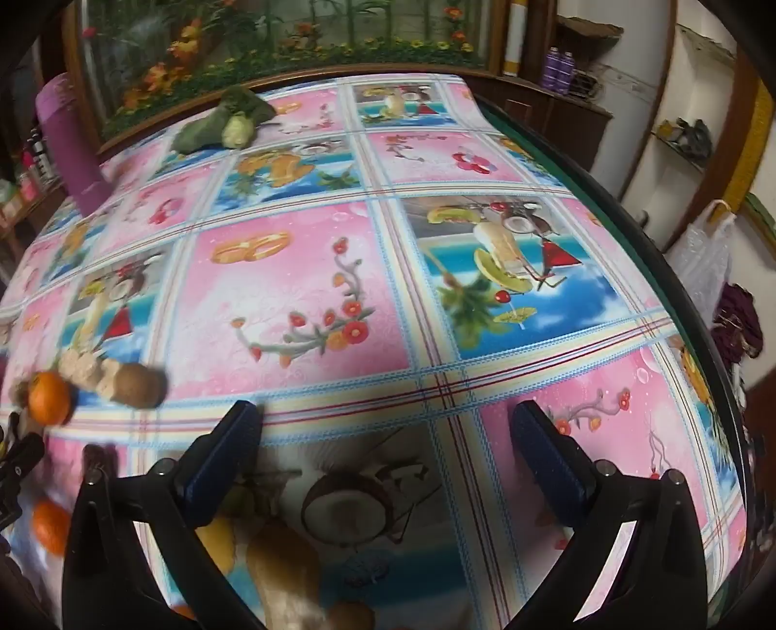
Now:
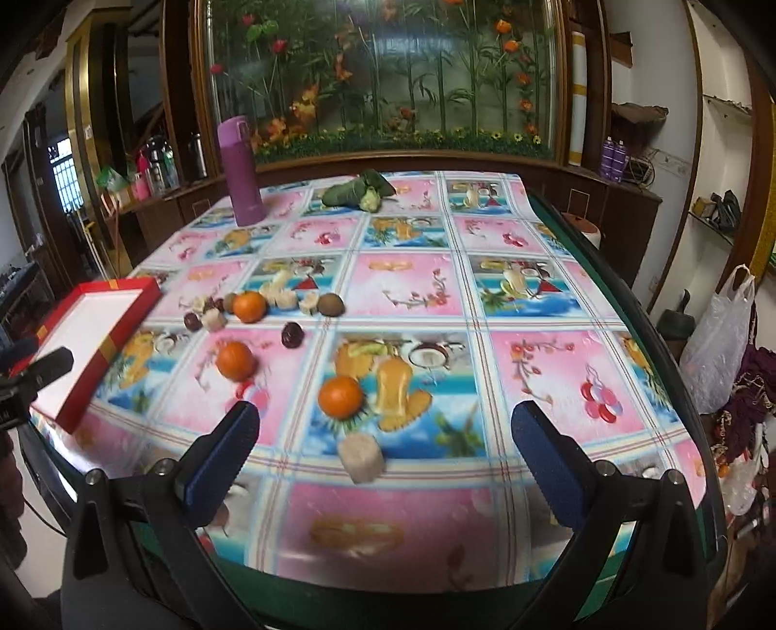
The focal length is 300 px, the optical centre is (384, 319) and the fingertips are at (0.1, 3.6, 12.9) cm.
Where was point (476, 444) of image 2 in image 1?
out of view
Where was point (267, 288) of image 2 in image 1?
[73, 347]
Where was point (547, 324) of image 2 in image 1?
[581, 352]
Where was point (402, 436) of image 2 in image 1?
out of view
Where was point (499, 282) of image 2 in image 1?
[471, 255]
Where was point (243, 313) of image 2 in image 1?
[40, 416]
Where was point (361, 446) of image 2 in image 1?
out of view
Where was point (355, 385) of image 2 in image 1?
out of view
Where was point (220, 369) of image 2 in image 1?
out of view
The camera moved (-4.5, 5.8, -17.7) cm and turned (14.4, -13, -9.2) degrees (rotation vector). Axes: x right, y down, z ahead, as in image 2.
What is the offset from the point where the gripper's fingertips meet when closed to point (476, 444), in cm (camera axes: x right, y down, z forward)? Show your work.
In image 1: out of view, so can't triangulate
Depth ≈ 18.0 cm
Right of the camera ≈ 6.2 cm
Down from the camera ≈ 8.3 cm
From the fingertips = (right, down, depth) − fingertips = (6.2, 8.3, 18.0) − (0.1, 3.6, 12.9) = (6.1, 4.7, 5.1) cm
Is that point where the fingertips would close? no
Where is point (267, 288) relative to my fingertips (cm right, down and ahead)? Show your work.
In image 1: (73, 347)
Lens distortion: too large to triangulate
Depth ≈ 32.1 cm
Right of the camera ≈ -13.3 cm
Down from the camera ≈ -3.5 cm
From the fingertips = (right, down, depth) − fingertips = (-13.3, -3.5, 32.1) − (0.1, 3.6, 12.9) = (-13.4, -7.1, 19.2) cm
Is that point where the fingertips would close? no
